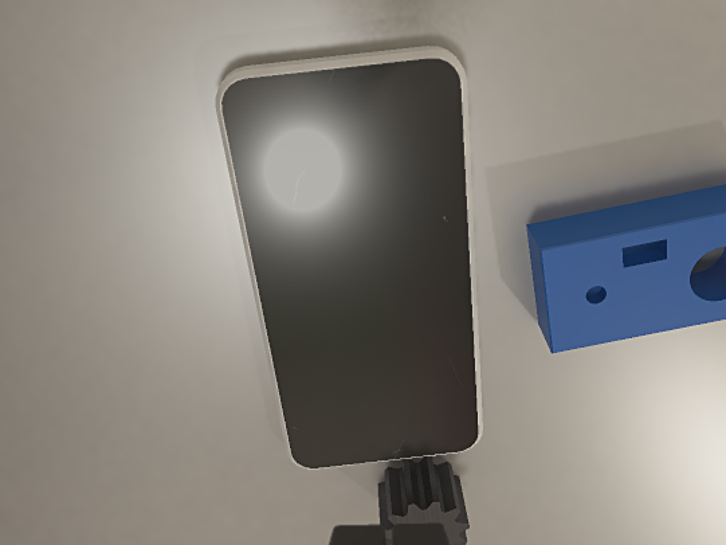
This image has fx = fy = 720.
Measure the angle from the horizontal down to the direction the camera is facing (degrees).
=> 60
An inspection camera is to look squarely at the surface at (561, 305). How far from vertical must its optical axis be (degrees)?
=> 0
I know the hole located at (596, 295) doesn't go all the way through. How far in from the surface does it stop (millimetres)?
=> 5
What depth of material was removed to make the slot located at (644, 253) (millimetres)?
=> 7
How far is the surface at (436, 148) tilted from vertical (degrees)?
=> 90
